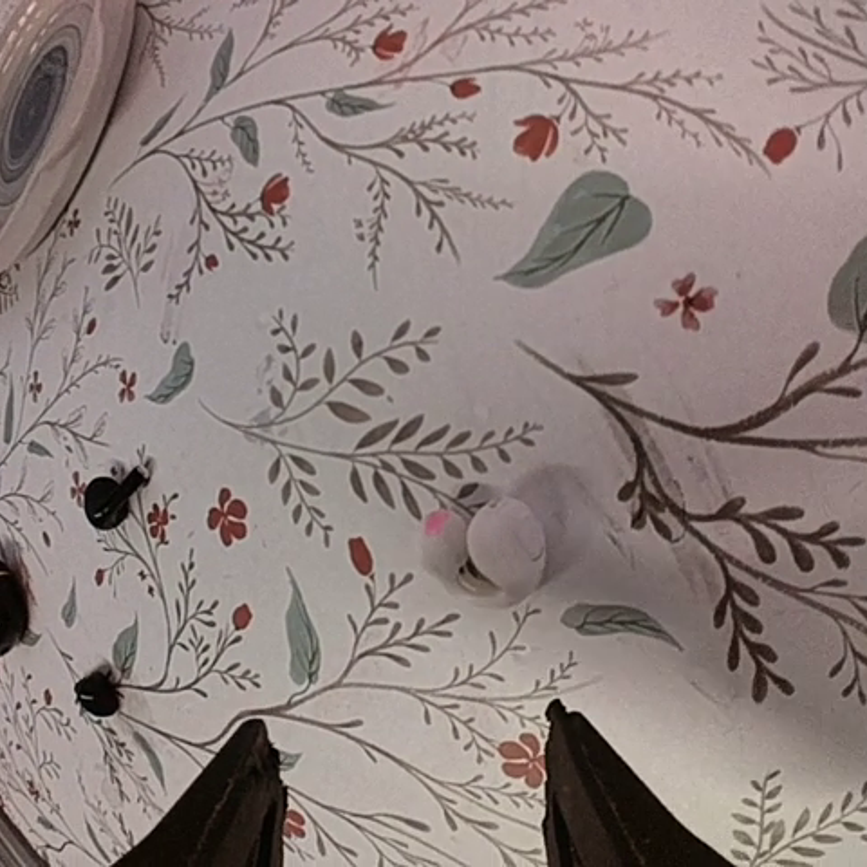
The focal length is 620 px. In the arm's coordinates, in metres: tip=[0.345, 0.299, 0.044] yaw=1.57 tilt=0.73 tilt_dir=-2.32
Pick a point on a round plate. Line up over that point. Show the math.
Round plate: at (33, 121)
Going straight down, the gripper lands at: (507, 675)
Gap right in the image ≈ -0.236 m
Gap up in the image ≈ 0.219 m
Image right, in the arm's axes = (cos(yaw), sin(yaw)) = (cos(1.57), sin(1.57)) = (0.001, 1.000)
Image up, in the arm's axes = (-sin(yaw), cos(yaw)) = (-1.000, 0.001)
Move = gap right · image right + gap up · image up = -0.236 · (0.001, 1.000) + 0.219 · (-1.000, 0.001) = (-0.219, -0.236) m
Target = tip + move = (0.345, 0.299) + (-0.219, -0.236) = (0.126, 0.063) m
Length of the move = √((-0.219)² + (-0.236)²) = 0.322 m
Lined up before the move (within 0.02 m)? 0.322 ≥ 0.02, so no
